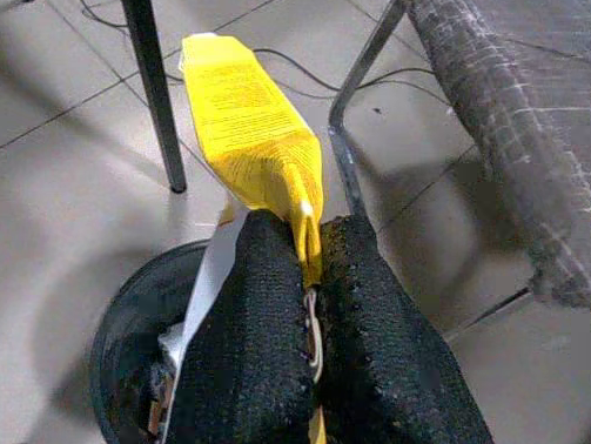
In camera coordinates, pixel <65, 116> has a depth of eighty-two centimetres.
In camera coordinates, pixel <283, 132> has a depth of twelve centimetres.
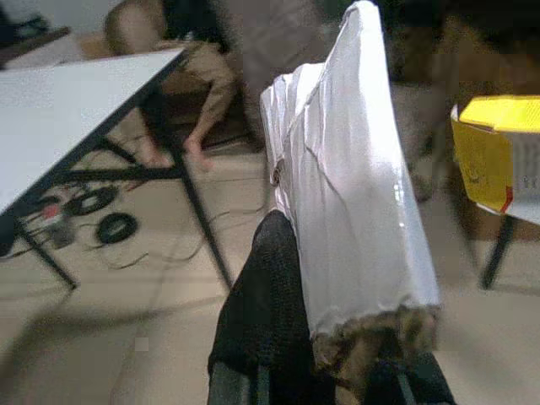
In camera coordinates, pixel <484, 56> has a depth of eighty-nine centimetres.
In camera coordinates, pixel <299, 305> has a depth of six centimetres.
